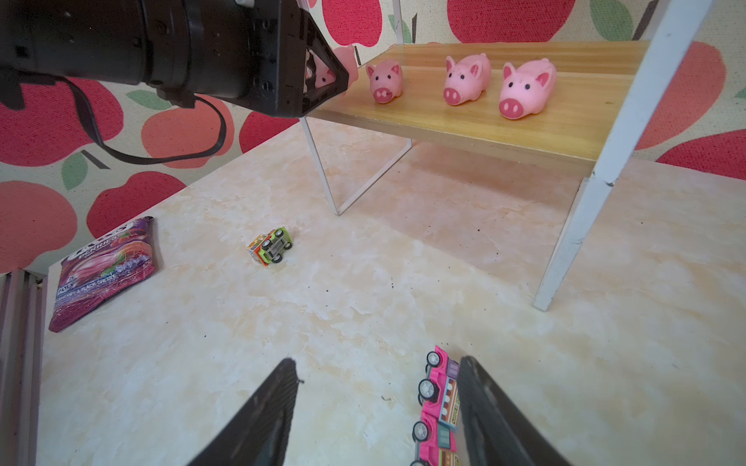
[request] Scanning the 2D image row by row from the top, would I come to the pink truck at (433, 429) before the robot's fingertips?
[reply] no
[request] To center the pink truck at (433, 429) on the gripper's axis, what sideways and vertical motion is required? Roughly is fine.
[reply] 4 cm to the right, 12 cm down
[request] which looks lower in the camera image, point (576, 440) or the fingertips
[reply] point (576, 440)
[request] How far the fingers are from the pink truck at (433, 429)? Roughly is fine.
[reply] ~13 cm
